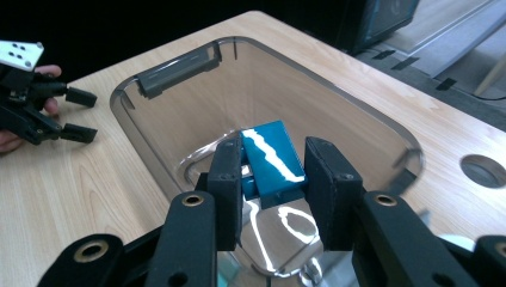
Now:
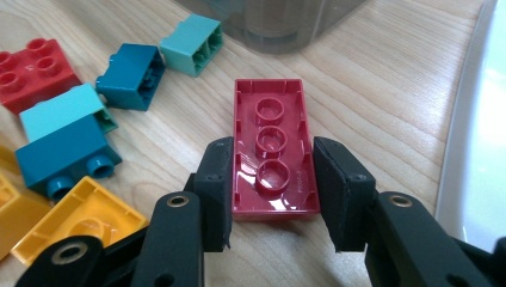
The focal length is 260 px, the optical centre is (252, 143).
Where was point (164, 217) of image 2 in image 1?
on the gripper
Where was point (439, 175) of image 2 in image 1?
out of view
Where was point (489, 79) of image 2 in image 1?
out of view
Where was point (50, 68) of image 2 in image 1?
out of view
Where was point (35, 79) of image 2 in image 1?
out of view
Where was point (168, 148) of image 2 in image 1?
out of view
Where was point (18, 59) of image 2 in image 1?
out of view
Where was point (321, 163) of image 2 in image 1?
on the gripper
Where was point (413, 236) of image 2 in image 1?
on the gripper
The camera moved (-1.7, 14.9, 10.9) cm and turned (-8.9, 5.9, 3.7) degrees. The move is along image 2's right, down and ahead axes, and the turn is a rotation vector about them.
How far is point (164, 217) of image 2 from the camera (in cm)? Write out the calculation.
Same point in image 1: it moves with the camera, so can't triangulate
Depth by eye ≈ 6.1 cm
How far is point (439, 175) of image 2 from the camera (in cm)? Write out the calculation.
Same point in image 1: out of view, so can't triangulate
Depth by eye ≈ 11.3 cm
